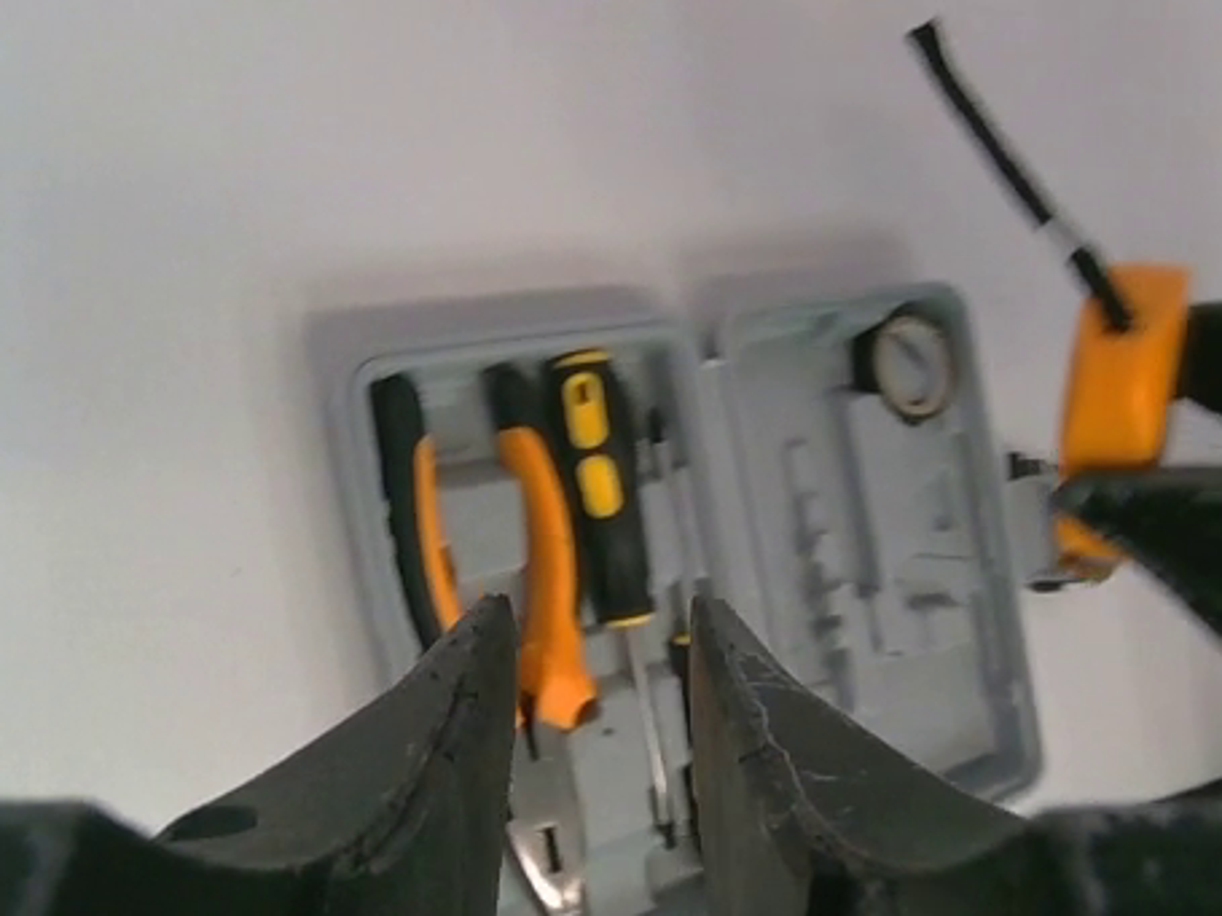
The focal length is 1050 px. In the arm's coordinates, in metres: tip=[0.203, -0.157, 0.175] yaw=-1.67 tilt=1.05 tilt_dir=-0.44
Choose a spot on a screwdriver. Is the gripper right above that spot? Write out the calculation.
Screwdriver: pixel (586, 396)
Spot straight below the gripper: (313, 604)
Gap right in the picture ≈ 0.075 m
Gap up in the picture ≈ 0.061 m
Picture right, in the arm's axes = (cos(yaw), sin(yaw)) = (cos(-1.67), sin(-1.67)) = (-0.099, -0.995)
Picture up, in the arm's axes = (-sin(yaw), cos(yaw)) = (0.995, -0.099)
Move = gap right × picture right + gap up × picture up = 0.075 × (-0.099, -0.995) + 0.061 × (0.995, -0.099) = (0.053, -0.081) m
New position = tip + move = (0.203, -0.157) + (0.053, -0.081) = (0.256, -0.238) m
Distance to move = √(0.053² + (-0.081)²) = 0.097 m
Lined up (within 0.02 m)? 0.097 ≥ 0.02, so no
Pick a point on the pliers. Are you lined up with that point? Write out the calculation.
Pliers: pixel (557, 686)
Spot straight below the gripper: (313, 604)
Gap right in the picture ≈ 0.065 m
Gap up in the picture ≈ -0.025 m
Picture right, in the arm's axes = (cos(yaw), sin(yaw)) = (cos(-1.67), sin(-1.67)) = (-0.099, -0.995)
Picture up, in the arm's axes = (-sin(yaw), cos(yaw)) = (0.995, -0.099)
Move = gap right × picture right + gap up × picture up = 0.065 × (-0.099, -0.995) + (-0.025) × (0.995, -0.099) = (-0.031, -0.062) m
New position = tip + move = (0.203, -0.157) + (-0.031, -0.062) = (0.172, -0.219) m
Distance to move = √((-0.031)² + (-0.062)²) = 0.069 m
Lined up (within 0.02 m)? 0.069 ≥ 0.02, so no
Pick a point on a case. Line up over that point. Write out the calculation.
Case: pixel (850, 525)
Spot straight below the gripper: (313, 604)
Gap right in the picture ≈ 0.190 m
Gap up in the picture ≈ 0.025 m
Picture right, in the arm's axes = (cos(yaw), sin(yaw)) = (cos(-1.67), sin(-1.67)) = (-0.099, -0.995)
Picture up, in the arm's axes = (-sin(yaw), cos(yaw)) = (0.995, -0.099)
Move = gap right × picture right + gap up × picture up = 0.190 × (-0.099, -0.995) + 0.025 × (0.995, -0.099) = (0.006, -0.192) m
New position = tip + move = (0.203, -0.157) + (0.006, -0.192) = (0.209, -0.349) m
Distance to move = √(0.006² + (-0.192)²) = 0.192 m
Lined up to begin with (within 0.02 m)? 0.192 ≥ 0.02, so no
